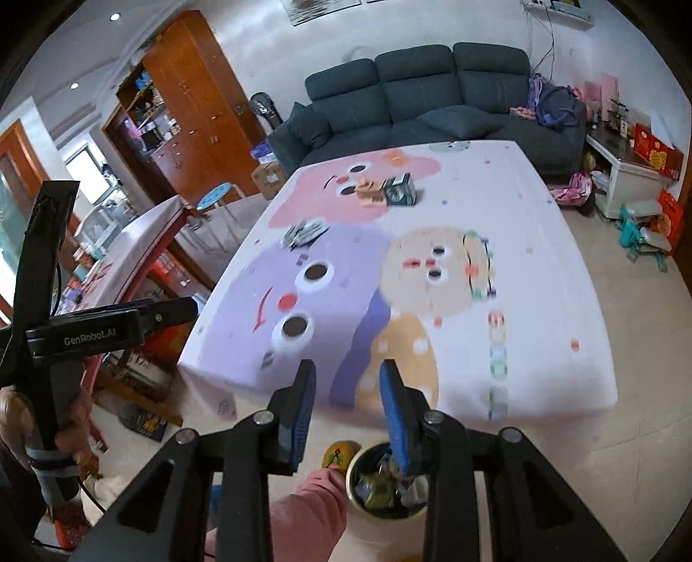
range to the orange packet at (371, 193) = 0.464 metres.
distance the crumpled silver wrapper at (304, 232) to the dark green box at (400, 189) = 0.196 metres.
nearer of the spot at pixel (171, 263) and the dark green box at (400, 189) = The dark green box at (400, 189).
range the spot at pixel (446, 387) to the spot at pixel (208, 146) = 2.839 metres.
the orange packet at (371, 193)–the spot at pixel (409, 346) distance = 0.303 metres.
